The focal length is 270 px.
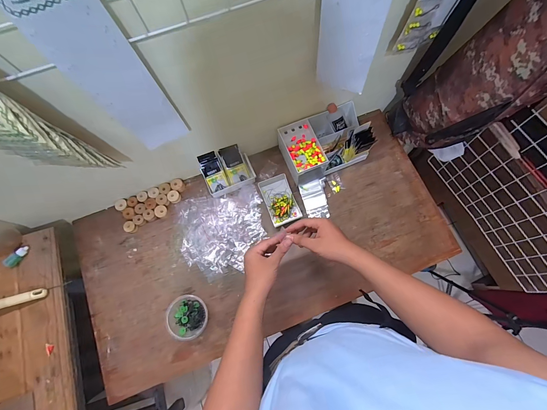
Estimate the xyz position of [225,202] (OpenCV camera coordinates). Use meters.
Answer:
(-0.138, -0.006, 0.777)

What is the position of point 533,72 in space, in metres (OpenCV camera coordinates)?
(0.422, -0.214, 0.428)

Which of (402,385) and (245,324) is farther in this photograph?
(245,324)

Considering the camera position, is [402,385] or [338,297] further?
[338,297]

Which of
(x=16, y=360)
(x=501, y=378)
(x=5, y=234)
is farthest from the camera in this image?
(x=5, y=234)

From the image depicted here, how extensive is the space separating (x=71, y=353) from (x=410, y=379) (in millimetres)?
738

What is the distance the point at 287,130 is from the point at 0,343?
0.860m

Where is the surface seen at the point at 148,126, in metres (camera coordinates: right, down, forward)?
(-0.235, -0.147, 0.520)

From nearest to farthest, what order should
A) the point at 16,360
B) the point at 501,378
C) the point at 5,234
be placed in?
the point at 501,378
the point at 16,360
the point at 5,234

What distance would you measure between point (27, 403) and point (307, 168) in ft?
2.663

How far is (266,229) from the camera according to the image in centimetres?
75.3

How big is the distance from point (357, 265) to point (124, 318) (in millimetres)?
620

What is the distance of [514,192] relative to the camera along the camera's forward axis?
2.621ft

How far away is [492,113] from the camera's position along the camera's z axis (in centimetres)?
50.6

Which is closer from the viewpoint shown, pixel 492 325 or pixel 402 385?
pixel 402 385

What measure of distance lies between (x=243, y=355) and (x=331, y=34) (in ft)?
1.811

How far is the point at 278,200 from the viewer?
2.519ft

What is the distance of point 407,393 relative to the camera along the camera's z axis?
0.229 metres

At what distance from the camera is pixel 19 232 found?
2.403 feet

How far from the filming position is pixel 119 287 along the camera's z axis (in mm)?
744

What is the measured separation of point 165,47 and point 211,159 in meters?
0.334

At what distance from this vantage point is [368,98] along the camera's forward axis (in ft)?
2.994

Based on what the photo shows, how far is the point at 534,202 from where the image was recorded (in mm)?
757
